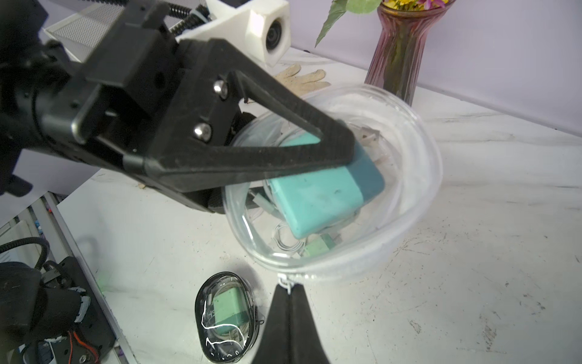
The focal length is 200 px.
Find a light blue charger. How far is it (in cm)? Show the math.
Pixel: (320, 197)
Edge pixels: (280, 211), (377, 169)
Size in pixels = √((377 - 280)² + (211 - 169)²) = 106 px
True size ≈ 4.8 cm
Distance from the camera = focal length × true size / size in pixels = 200 × 4.8 / 106 = 9.1 cm
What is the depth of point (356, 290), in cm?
30.1
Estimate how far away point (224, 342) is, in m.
0.27
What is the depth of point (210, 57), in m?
0.09
